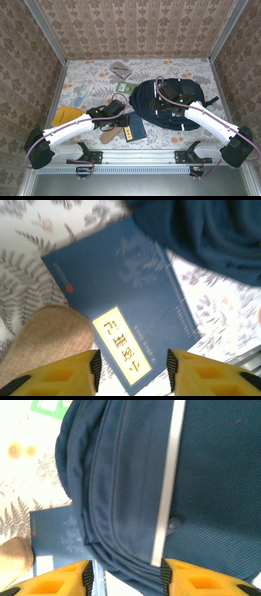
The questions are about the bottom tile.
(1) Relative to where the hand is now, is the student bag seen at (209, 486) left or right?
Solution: right
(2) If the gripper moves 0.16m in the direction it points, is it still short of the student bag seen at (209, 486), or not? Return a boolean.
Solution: false
